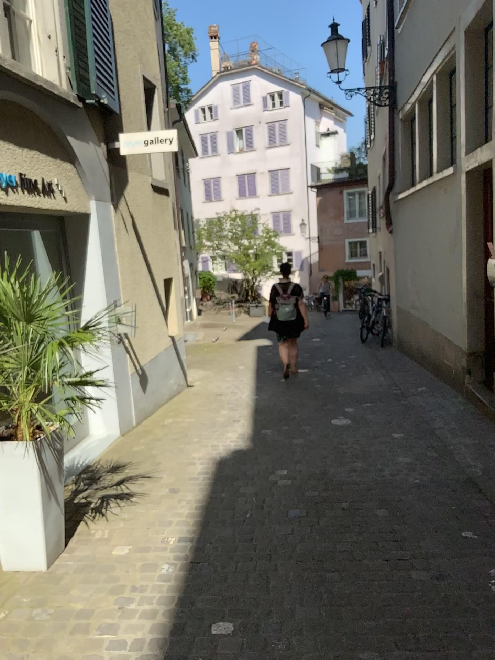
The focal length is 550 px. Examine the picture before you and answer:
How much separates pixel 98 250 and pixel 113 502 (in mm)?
2286

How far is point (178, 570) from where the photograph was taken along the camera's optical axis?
2777 mm

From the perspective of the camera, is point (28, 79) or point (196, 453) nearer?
point (28, 79)

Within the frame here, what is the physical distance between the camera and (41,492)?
2805 millimetres

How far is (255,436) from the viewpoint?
499cm

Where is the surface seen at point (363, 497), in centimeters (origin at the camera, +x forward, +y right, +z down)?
(353, 73, 108)

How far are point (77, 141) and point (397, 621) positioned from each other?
416cm

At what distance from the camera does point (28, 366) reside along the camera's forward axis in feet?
9.92

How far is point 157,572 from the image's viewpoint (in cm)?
276

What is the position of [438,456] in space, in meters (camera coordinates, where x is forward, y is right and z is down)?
(4.17, 1.43, 0.97)

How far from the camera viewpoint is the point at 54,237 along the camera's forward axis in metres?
4.78

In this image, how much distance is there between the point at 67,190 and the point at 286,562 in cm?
325

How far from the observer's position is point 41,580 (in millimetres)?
2758

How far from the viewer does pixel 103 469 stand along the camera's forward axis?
4.29 meters

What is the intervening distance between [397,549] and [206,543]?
1.02 metres

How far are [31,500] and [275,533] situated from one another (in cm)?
132

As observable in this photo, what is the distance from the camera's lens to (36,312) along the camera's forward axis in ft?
9.27

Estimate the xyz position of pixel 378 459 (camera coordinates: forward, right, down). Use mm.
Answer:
(4211, 993, 996)

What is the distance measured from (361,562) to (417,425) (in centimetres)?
239
